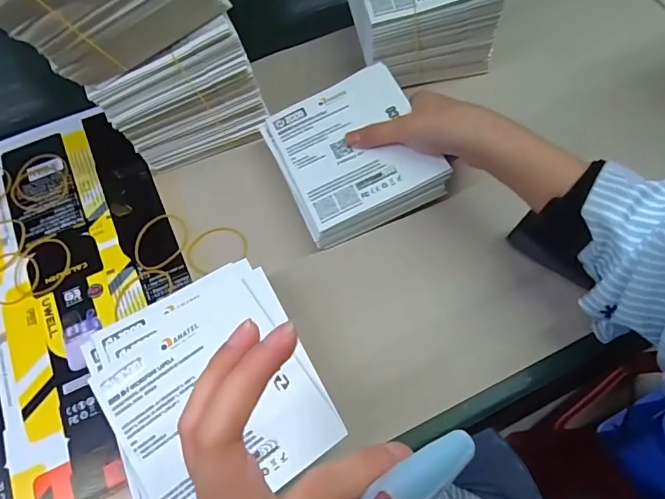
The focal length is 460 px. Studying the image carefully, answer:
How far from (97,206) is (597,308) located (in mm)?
393

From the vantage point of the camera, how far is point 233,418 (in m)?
0.14

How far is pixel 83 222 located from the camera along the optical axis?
1.292 feet

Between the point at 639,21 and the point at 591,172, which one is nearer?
the point at 591,172

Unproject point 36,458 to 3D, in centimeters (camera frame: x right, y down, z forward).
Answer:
(-20.5, 14.5, 31.8)

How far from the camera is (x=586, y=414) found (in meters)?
0.80

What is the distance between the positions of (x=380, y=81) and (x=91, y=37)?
21.8cm

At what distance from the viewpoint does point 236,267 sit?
31.9 centimetres

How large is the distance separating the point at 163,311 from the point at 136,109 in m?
0.16

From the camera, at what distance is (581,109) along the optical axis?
1.917 ft

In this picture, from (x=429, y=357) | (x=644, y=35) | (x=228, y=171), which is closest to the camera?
(x=429, y=357)

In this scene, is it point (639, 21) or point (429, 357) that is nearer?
point (429, 357)

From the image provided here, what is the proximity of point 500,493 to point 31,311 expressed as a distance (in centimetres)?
44.4

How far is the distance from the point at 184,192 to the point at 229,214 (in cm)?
4.8

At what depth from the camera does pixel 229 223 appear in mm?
393

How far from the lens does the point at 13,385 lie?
340 mm

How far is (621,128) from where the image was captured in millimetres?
543

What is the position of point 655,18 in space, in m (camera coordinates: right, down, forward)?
(0.340, -0.244, 0.484)

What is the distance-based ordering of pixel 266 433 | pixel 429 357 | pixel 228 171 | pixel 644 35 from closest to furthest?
pixel 266 433, pixel 429 357, pixel 228 171, pixel 644 35

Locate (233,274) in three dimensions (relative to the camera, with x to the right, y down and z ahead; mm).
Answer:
(-68, 17, 315)

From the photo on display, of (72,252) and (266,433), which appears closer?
(266,433)

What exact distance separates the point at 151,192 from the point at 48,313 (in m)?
0.13

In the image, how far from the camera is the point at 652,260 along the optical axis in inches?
9.70
